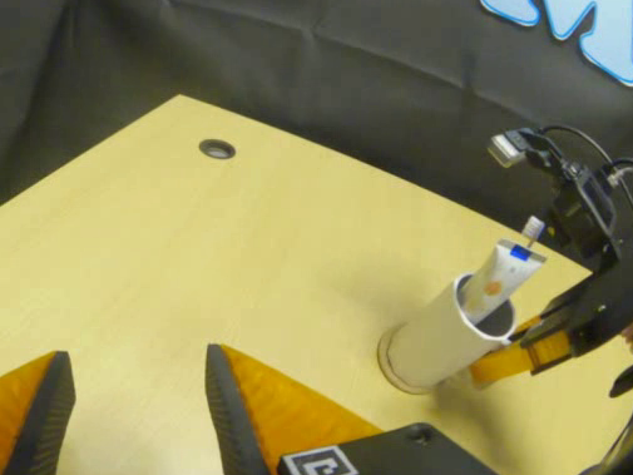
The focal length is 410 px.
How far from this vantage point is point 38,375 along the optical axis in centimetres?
10.6

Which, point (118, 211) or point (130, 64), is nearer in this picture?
point (118, 211)

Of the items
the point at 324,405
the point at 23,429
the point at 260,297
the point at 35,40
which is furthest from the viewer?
the point at 35,40

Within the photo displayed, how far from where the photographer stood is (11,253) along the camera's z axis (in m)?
0.354

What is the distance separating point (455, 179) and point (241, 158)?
50.9cm

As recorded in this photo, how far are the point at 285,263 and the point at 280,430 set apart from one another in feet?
1.392

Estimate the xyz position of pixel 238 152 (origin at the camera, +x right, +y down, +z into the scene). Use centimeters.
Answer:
(-13.1, -16.7, 67.2)

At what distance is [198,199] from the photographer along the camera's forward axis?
548 mm

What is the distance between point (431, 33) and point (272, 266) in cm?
61.8

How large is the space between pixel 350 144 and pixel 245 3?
0.414m

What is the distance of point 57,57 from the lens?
0.780 m

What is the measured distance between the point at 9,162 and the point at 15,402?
3.490 ft

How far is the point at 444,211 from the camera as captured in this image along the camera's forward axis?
769 mm

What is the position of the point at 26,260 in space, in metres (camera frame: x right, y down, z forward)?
(-0.313, 0.038, 0.359)

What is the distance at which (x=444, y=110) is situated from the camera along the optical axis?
2.634 feet

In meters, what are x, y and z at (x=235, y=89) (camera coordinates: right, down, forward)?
(-0.165, -0.372, 0.828)

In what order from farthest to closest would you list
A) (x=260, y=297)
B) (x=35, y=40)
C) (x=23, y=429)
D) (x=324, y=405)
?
(x=35, y=40), (x=260, y=297), (x=324, y=405), (x=23, y=429)

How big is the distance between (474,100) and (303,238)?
1.715ft

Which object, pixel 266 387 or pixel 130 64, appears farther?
pixel 130 64

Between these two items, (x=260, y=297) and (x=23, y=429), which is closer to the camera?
(x=23, y=429)

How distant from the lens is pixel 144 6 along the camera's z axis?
723 millimetres

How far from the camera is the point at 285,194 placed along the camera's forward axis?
63.0cm

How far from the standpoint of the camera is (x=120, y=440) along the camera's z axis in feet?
0.910
